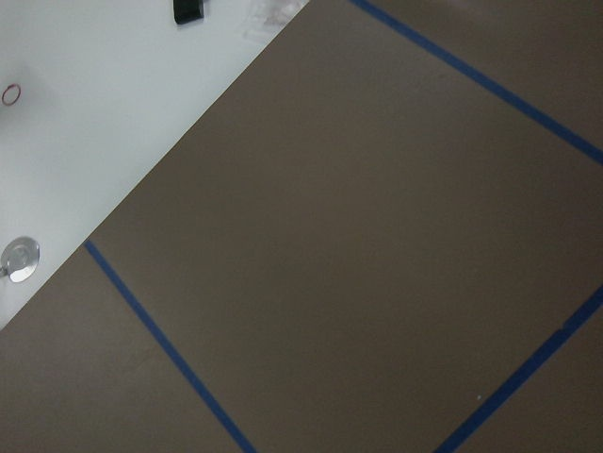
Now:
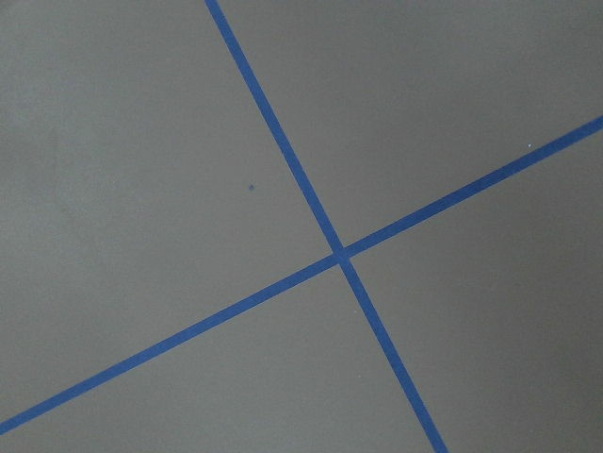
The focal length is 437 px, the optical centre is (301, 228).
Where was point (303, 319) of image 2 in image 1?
out of view
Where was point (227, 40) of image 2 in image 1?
[172, 362]
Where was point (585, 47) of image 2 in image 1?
[493, 286]
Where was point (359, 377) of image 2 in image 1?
out of view
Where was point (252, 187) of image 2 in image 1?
out of view
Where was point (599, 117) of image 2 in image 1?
[535, 352]
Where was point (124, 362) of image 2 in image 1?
out of view
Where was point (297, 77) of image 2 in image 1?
[240, 383]
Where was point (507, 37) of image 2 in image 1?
[417, 296]
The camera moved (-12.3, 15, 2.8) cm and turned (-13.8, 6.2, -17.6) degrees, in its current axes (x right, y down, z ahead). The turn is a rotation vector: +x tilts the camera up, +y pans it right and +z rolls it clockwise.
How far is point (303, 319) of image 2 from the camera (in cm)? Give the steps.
Same point in image 1: out of view, so can't triangulate
Depth ~ 38.6 cm
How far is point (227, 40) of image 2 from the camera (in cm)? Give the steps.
Same point in image 1: (172, 362)
Lens distortion: small
With the camera's turn undone = (172, 362) rotated by (13.8, -6.2, 17.6) degrees = (105, 205)
Parallax in y = 205 - 40 = 165 px
Pixels from centre = 205 - 228 = -23 px
Depth = (focal length * move down - pixels from centre * move ahead) / parallax = (437 * 15 - (-23) * 2.8) / 165 = (6555 - (-64.4)) / 165 = 6619.4 / 165 = 40.1 cm
